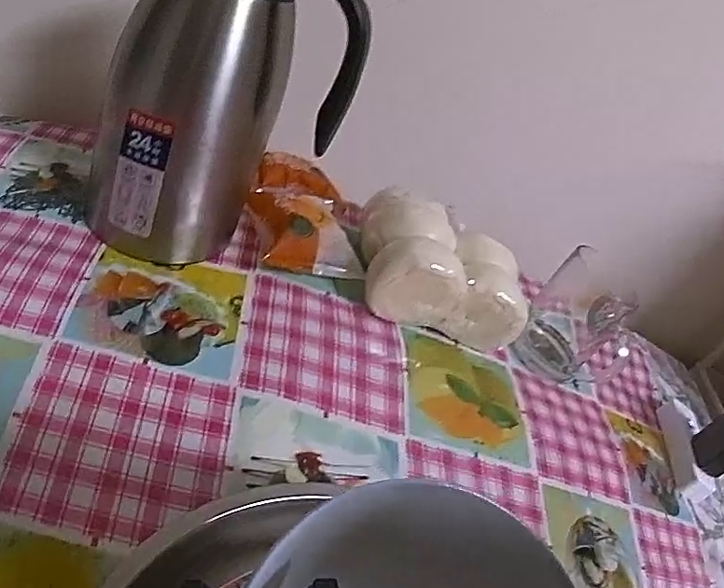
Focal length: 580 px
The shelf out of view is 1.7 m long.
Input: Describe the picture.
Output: A table with a pink checked and food-print cloth holds a steel jug with a black handle, an orange packet, round white bun-like items in clear wrap and a clear vessel lying on its side, with rounded metallic shapes at the bottom edge.
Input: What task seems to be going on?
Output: Unclear, perhaps handling tabletop items
Input: In terms of distance to the camera, which is greater: the steel jug @ (203, 90) or point (52, 497)?
Output: The steel jug @ (203, 90) is further away.
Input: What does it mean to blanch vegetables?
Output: Boil briefly, then chill quickly
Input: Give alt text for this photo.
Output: A steel jug, an orange packet, wrapped white buns and a clear glass or plastic item sit on a patterned tablecloth.
Input: Which one is more in the foreground, the orange packet @ (297, 202) or the table @ (110, 388)?
Output: The table, it seems.
Input: please estimate depth for point (526, 205)
A rough figure will do.
Output: Somewhere near 65 centimeters.
Input: Camera distance of point (263, 131)? A rough figure will do.
Output: Roughly 41 centimeters.
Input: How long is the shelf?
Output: The shelf is 1.7 m long.
